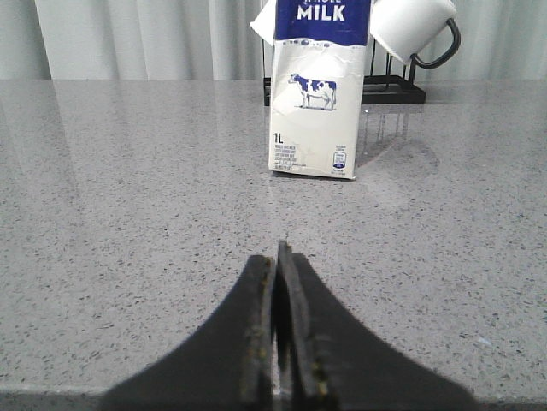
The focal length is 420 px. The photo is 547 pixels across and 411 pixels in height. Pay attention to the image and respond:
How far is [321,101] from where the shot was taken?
1.092 ft

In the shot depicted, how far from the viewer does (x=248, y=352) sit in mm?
70

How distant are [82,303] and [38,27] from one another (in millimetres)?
700

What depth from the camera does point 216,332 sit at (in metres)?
0.076

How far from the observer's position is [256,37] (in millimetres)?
740

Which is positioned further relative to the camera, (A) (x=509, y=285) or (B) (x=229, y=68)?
(B) (x=229, y=68)

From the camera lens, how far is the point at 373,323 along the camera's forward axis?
21.1 centimetres

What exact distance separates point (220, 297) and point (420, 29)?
1.454 feet

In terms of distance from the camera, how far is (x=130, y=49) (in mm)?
754

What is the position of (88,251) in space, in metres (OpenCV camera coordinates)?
(-0.120, 0.042, 0.272)

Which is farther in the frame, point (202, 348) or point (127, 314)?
point (127, 314)

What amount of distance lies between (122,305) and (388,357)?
0.622 ft

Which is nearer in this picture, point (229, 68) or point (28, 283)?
point (28, 283)

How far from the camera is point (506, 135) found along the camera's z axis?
1.521ft

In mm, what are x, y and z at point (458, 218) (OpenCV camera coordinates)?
(132, 23, 303)

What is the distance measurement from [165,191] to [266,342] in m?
0.289

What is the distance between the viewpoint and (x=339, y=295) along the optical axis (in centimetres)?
23.0

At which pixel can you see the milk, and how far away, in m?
(317, 91), 0.330 m
